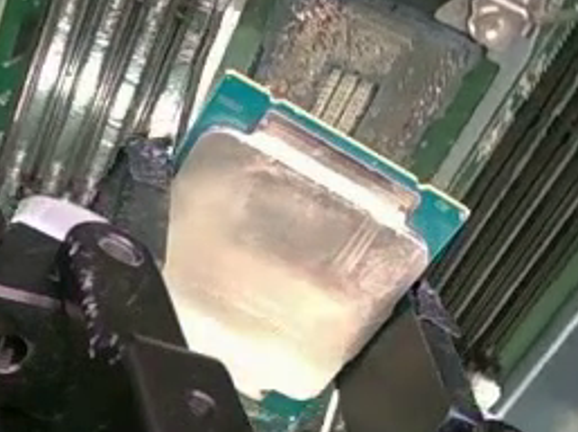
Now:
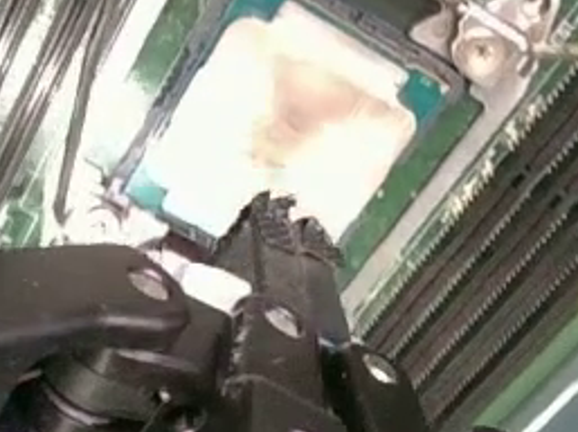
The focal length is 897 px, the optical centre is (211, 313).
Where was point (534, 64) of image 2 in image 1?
[536, 29]
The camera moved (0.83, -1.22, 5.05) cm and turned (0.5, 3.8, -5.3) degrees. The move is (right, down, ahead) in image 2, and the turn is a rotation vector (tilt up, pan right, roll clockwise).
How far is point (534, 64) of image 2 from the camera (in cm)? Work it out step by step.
Match in image 1: (536, 29)
Lens distortion: small
With the camera's turn undone = (536, 29) rotated by (-0.5, -3.8, 5.3) degrees = (493, 71)
Shift in x = 493 - 534 = -41 px
Pixels from centre = 493 - 211 = 282 px
Depth = (focal length * move right - pixels from centre * move ahead) / shift = (897 * 0.83 - 282 * 5.05) / (-41) = (744.51 - 1424.1) / (-41) = -679.59 / (-41) = 16.6 cm
